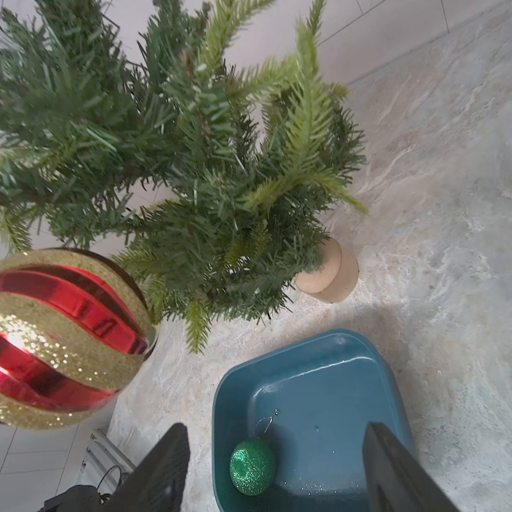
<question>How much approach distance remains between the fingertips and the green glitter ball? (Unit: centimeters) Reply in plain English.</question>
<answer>The approach-axis offset between the TCP and the green glitter ball is 15.8 cm.</answer>
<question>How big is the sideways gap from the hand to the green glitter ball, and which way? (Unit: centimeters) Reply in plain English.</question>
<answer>The lateral shift required before the jaws line up with the green glitter ball is 3.0 cm to the left.</answer>
